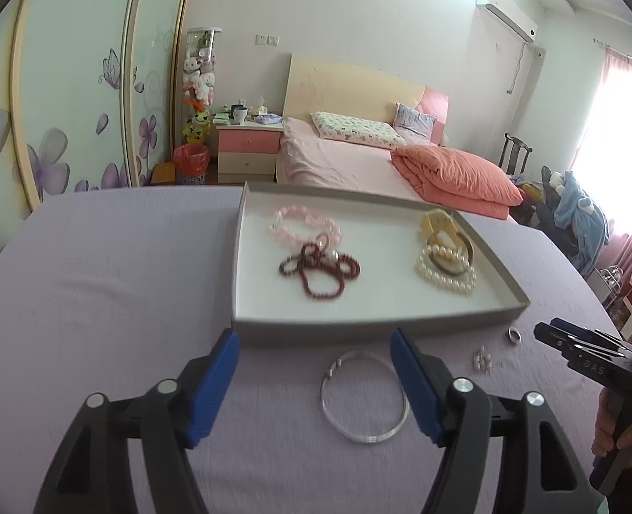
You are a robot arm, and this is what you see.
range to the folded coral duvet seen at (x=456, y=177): 1.16 meters
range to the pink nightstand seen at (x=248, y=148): 1.76 meters
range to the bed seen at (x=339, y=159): 1.43 meters
